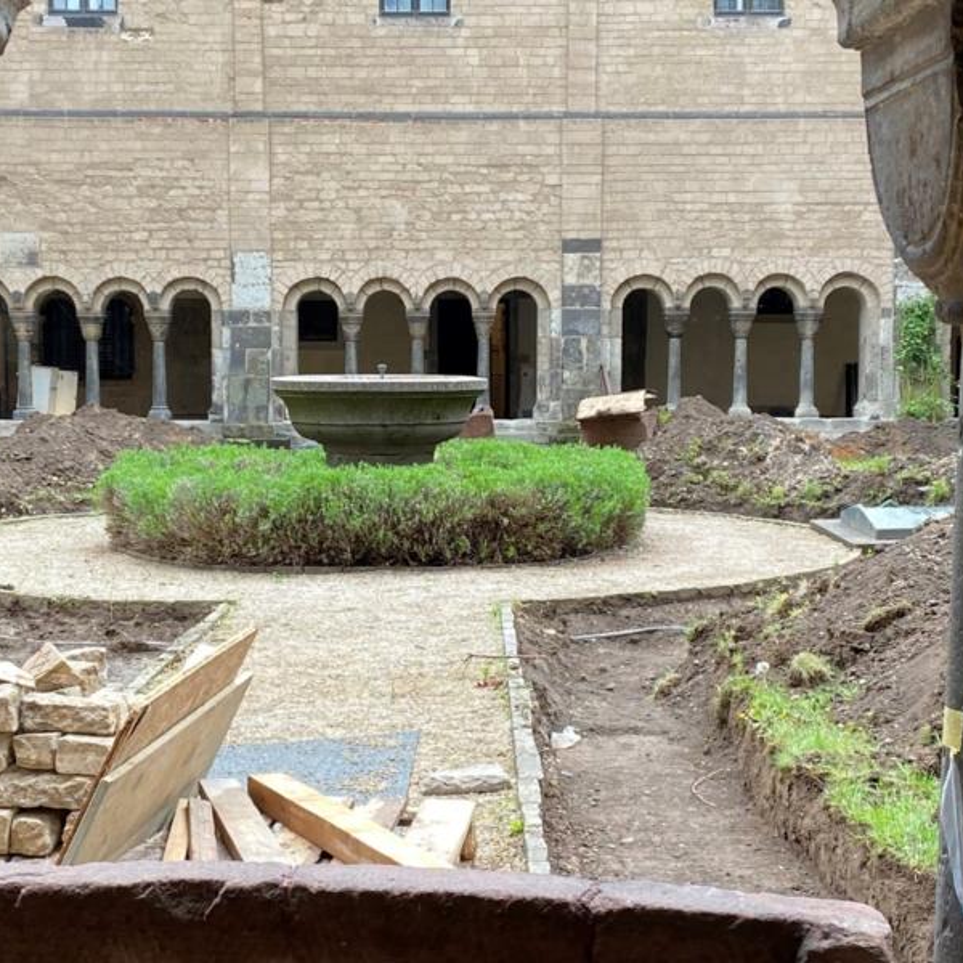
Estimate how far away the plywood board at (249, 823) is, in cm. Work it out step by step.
Opposite edges: (201, 783), (293, 863)
Physical size ≈ 35.9 cm
Size in pixels = √((293 − 201)² + (863 − 783)²) = 122 px
Focal length ≈ 1620 px
Distance from the camera = focal length × physical size / size in pixels = 1620 × 35.9 / 122 = 476.7 cm
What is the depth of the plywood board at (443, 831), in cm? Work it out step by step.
Opposite edges: (403, 833), (474, 833)
Physical size ≈ 21.8 cm
Size in pixels = 474 − 403 = 71 px
Distance from the camera = focal length × physical size / size in pixels = 1620 × 21.8 / 71 = 497.4 cm
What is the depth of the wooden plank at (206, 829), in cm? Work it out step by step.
Opposite edges: (199, 796), (201, 861)
Physical size ≈ 18.9 cm
Size in pixels = √((201 − 199)² + (861 − 796)²) = 65 px
Distance from the camera = focal length × physical size / size in pixels = 1620 × 18.9 / 65 = 471.0 cm
